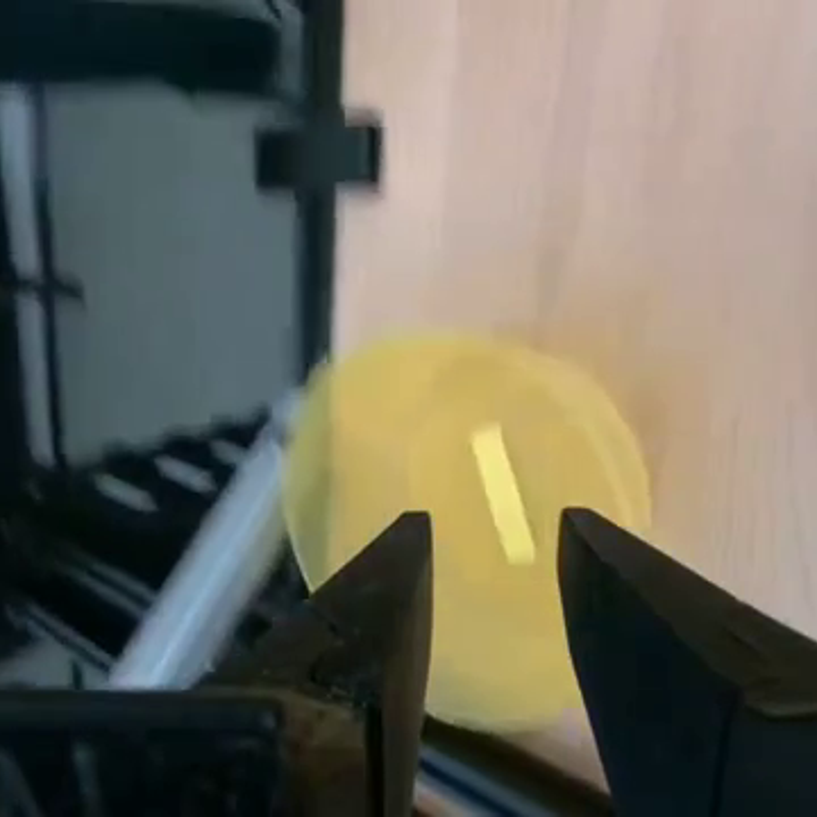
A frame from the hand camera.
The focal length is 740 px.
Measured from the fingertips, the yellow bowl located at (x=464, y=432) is 14.0 centimetres away.
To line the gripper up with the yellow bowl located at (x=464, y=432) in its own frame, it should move 0.4 centimetres right and 3.8 centimetres down.
